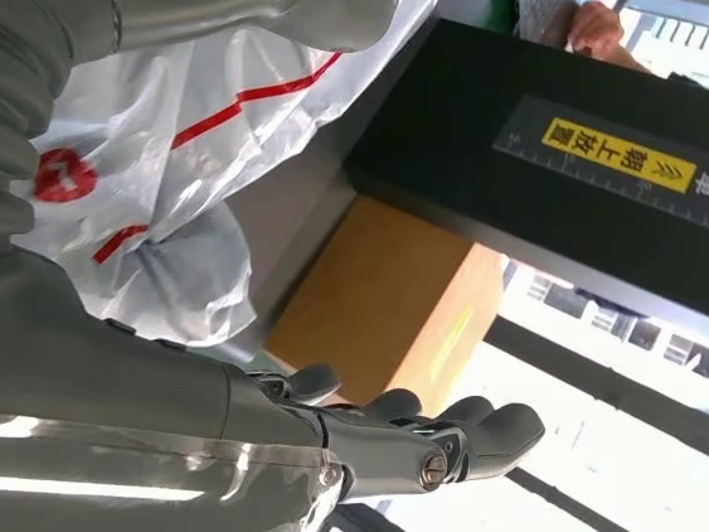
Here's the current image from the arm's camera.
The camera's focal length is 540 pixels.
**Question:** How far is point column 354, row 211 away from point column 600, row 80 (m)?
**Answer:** 0.183

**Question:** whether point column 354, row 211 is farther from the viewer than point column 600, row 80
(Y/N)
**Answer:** Y

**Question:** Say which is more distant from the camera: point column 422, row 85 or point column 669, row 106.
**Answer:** point column 422, row 85

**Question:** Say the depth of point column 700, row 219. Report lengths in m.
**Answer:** 0.276

